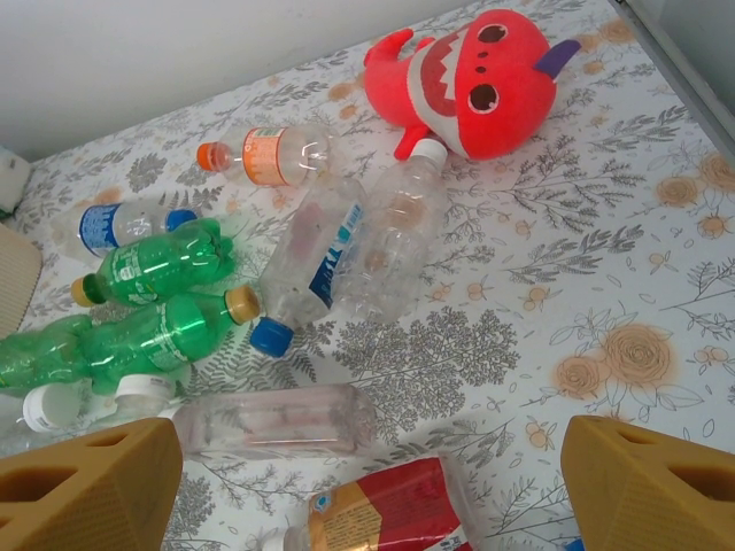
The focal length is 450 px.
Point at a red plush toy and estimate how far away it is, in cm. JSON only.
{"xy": [478, 86], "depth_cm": 35.7}
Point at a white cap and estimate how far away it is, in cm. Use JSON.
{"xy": [52, 406], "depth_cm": 38.1}
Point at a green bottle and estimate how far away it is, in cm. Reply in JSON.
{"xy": [149, 270], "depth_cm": 40.6}
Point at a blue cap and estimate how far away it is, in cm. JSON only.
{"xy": [271, 338], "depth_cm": 35.1}
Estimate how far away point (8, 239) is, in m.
0.502
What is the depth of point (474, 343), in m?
0.344
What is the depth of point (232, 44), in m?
0.596
